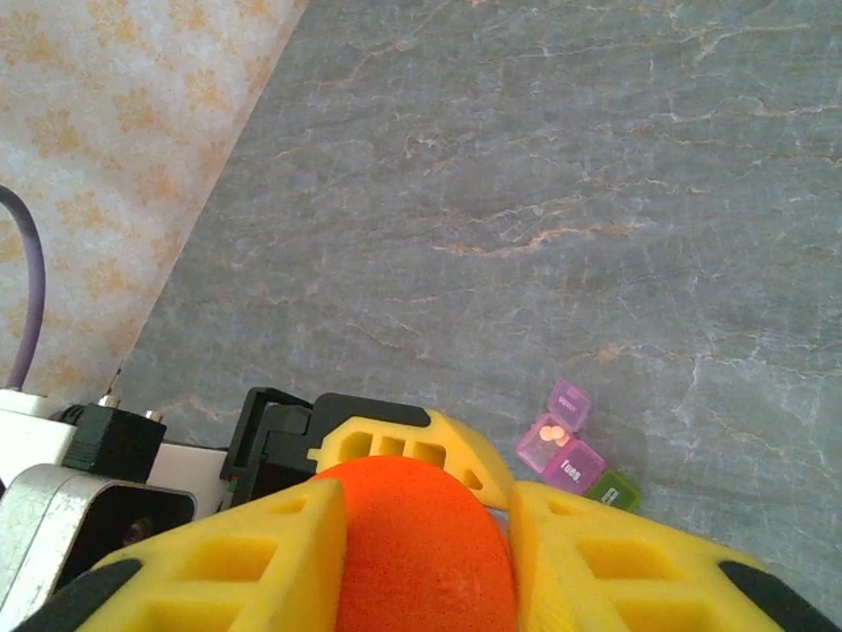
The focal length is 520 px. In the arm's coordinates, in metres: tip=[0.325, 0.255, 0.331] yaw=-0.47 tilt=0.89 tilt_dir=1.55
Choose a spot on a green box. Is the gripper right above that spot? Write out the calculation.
Green box: pixel (612, 490)
Going straight down, the gripper lands at: (453, 503)
Offset right in the picture ≈ -0.015 m, after correcting for the viewing angle (in raw pixels, the point is right of the landing spot)
Offset up in the picture ≈ -0.002 m
Picture right, in the arm's axes = (cos(yaw), sin(yaw)) = (cos(-0.47), sin(-0.47)) = (0.892, -0.453)
Picture up, in the arm's axes = (-sin(yaw), cos(yaw)) = (0.453, 0.892)
Move = offset right × picture right + offset up × picture up = -0.015 × (0.892, -0.453) + (-0.002) × (0.453, 0.892) = (-0.014, 0.005) m
New position = tip + move = (0.325, 0.255) + (-0.014, 0.005) = (0.311, 0.260) m
Length of the move = √((-0.014)² + 0.005²) = 0.015 m
Lined up (within 0.02 m)? 0.015 < 0.02, so yes
